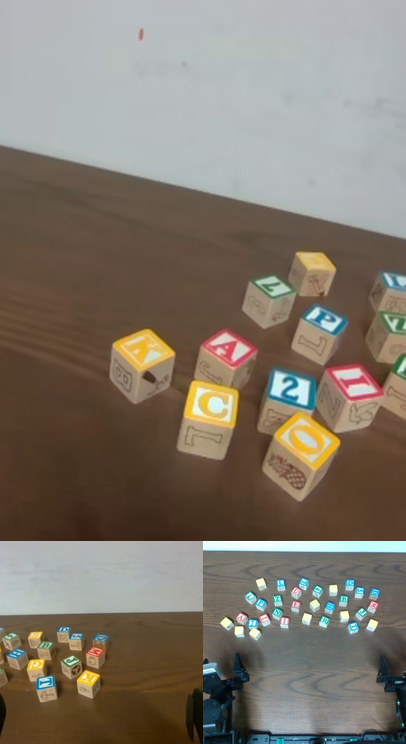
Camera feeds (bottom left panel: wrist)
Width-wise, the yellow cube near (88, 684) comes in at 1.7 inches.
